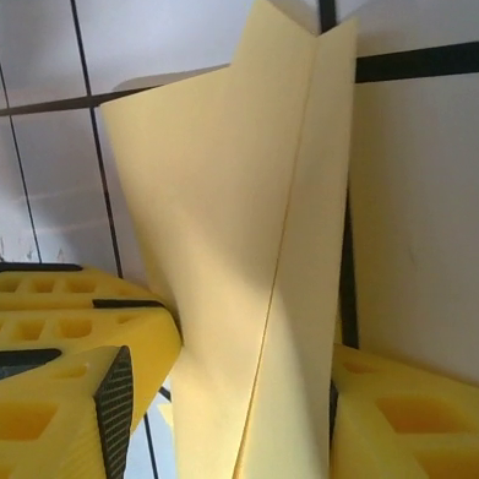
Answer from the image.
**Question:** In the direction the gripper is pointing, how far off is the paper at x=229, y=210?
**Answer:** The paper at x=229, y=210: 27 millimeters.

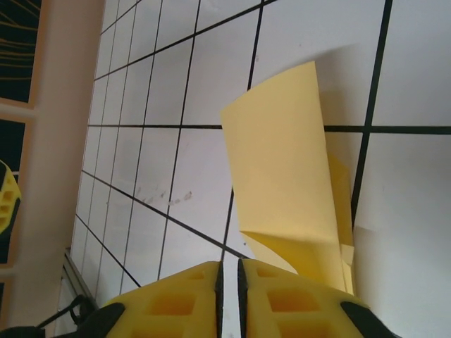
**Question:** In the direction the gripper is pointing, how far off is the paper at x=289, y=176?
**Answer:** The paper at x=289, y=176: 90 millimeters.

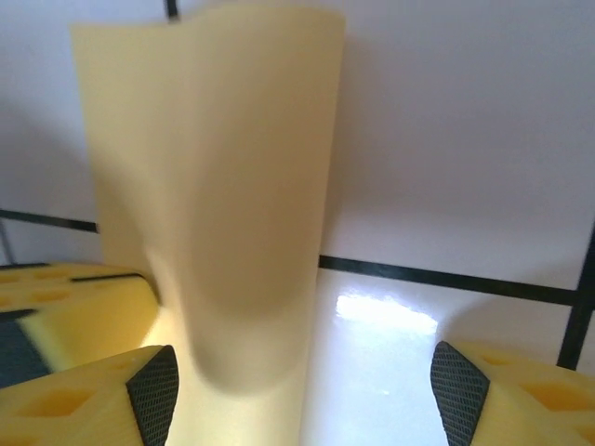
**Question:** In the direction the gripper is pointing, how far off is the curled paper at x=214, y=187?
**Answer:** The curled paper at x=214, y=187: 29 millimeters.

